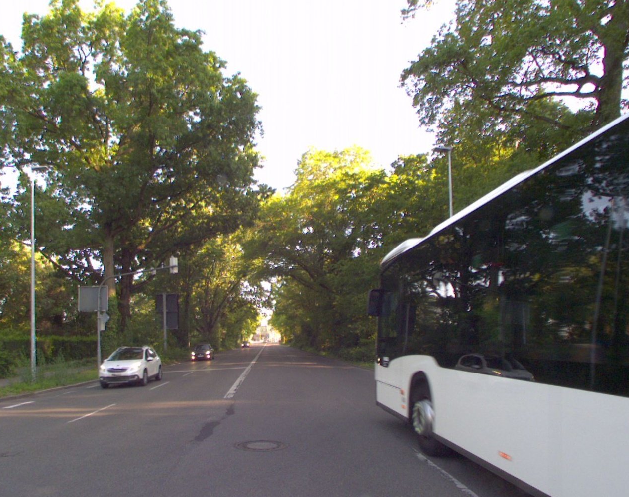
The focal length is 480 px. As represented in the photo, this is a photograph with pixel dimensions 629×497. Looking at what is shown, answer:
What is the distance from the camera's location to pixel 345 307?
30788 millimetres

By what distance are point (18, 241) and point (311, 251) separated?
27471mm

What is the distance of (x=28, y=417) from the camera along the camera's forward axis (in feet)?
31.8

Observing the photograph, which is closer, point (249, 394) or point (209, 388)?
point (249, 394)

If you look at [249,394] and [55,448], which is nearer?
[55,448]

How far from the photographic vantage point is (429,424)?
5896mm

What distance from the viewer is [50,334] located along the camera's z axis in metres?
39.6

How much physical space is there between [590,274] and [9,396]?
1610 centimetres

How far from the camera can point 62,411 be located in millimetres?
10501

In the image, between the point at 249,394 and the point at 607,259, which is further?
the point at 249,394

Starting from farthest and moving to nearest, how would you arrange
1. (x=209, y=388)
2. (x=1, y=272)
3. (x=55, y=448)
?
1. (x=1, y=272)
2. (x=209, y=388)
3. (x=55, y=448)

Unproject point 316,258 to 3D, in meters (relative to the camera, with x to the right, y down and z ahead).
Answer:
(-0.03, 0.88, 39.08)

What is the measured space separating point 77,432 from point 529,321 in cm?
800

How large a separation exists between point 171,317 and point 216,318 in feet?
87.9

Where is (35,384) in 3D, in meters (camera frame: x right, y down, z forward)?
(-10.67, 4.99, 16.72)

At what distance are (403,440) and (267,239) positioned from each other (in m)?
35.6

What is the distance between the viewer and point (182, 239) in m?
31.3

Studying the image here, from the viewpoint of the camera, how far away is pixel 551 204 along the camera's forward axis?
12.8 ft

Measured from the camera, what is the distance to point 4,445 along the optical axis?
6568 millimetres

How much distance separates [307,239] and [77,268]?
17.4m

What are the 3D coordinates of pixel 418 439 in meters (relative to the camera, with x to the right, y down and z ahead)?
(1.52, 2.79, 6.99)

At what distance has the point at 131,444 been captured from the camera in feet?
21.6

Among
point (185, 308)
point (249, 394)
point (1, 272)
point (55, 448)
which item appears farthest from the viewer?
point (185, 308)
